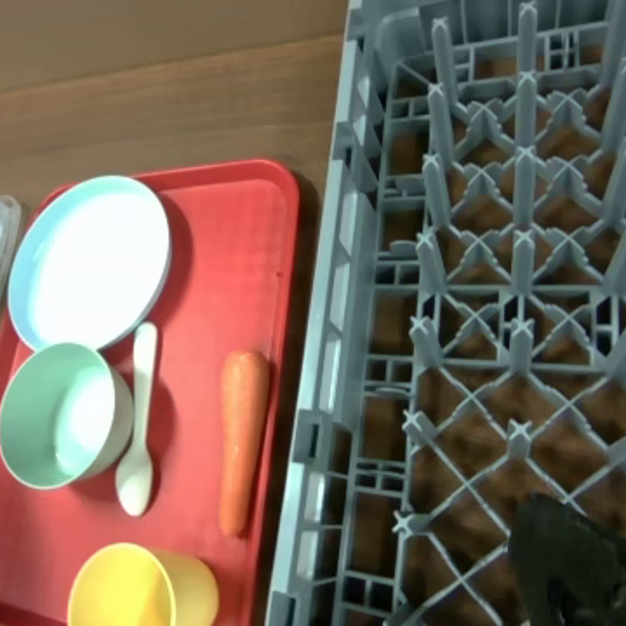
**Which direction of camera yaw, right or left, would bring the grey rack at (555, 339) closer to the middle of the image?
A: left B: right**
B

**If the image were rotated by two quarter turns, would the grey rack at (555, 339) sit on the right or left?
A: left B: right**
A

